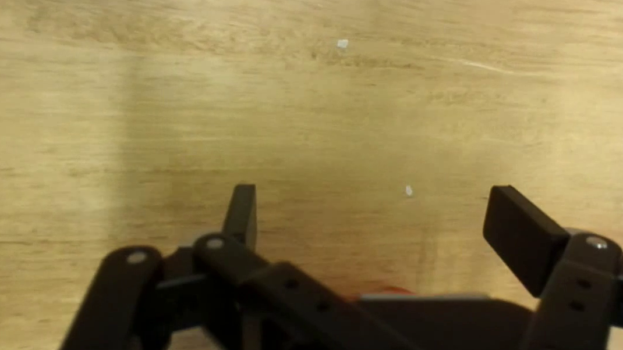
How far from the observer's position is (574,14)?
8.84 inches

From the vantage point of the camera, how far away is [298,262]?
20.8cm

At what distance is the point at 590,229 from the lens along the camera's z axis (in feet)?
0.800

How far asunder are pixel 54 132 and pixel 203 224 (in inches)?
2.91

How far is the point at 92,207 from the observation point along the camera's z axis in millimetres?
183

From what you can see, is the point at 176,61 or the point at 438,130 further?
the point at 438,130

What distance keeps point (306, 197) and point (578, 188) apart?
152mm

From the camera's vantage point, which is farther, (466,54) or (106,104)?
(466,54)

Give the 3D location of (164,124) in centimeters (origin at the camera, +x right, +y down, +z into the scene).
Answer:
(-6.5, -2.2, 18.6)

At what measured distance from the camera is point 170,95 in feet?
0.609

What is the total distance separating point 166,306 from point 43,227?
103 mm

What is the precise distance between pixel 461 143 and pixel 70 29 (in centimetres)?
18.8

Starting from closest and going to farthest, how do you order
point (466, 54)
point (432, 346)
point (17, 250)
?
point (432, 346), point (17, 250), point (466, 54)

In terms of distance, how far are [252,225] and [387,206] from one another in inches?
3.70

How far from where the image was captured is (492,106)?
0.221 m

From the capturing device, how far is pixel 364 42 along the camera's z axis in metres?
0.202

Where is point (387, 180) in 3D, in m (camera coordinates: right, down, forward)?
(0.038, 0.003, 0.213)

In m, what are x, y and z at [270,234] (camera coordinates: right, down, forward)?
(-0.020, 0.028, 0.203)

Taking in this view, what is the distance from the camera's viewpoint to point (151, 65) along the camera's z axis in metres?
0.182

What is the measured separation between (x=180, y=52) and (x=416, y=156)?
122mm

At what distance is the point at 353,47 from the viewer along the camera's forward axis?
7.91 inches

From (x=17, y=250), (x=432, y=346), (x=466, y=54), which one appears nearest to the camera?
(x=432, y=346)

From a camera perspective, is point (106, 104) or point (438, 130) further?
point (438, 130)
